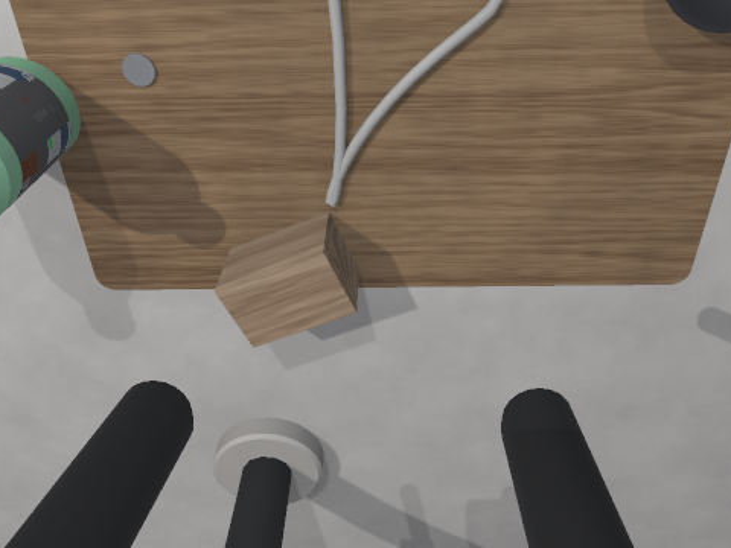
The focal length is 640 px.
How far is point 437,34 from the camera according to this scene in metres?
0.357

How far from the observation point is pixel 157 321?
0.475 meters

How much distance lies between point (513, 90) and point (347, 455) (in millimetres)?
335

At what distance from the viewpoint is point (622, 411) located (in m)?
0.518

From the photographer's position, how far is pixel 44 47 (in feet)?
1.206

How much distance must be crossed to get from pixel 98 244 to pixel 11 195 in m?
0.117

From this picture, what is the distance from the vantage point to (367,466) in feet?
1.838

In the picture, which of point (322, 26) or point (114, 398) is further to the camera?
point (114, 398)

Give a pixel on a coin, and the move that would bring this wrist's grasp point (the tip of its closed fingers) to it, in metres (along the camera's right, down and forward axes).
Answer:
(139,69), offset (-0.124, -0.144, 0.243)

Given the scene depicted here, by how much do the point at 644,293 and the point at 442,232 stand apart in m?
0.157

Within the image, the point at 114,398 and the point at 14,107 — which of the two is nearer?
the point at 14,107

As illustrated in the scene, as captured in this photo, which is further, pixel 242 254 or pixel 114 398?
pixel 114 398

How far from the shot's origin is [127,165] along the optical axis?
40.6 centimetres

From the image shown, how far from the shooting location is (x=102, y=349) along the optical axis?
1.609 feet

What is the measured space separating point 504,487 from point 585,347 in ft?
0.558

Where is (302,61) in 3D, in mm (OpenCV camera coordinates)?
(-36, -121, 368)

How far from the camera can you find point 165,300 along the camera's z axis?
1.523 feet

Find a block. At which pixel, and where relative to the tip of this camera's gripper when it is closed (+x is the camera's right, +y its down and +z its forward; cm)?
(290, 280), offset (-4.2, -2.4, 26.3)

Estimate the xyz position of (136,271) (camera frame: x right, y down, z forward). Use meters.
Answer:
(-0.157, -0.002, 0.450)
